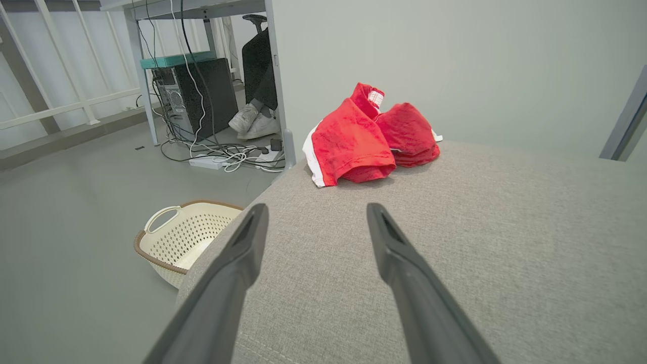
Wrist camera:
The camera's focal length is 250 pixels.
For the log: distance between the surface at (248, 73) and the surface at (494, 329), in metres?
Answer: I'd say 1.637 metres.
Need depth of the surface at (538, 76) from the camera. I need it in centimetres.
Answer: Somewhere near 57.1 centimetres.
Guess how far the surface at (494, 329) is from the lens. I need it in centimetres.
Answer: About 17.7 centimetres.
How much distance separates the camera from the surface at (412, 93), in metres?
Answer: Around 0.710 metres.
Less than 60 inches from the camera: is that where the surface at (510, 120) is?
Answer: Yep.
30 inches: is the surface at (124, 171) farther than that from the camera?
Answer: Yep.
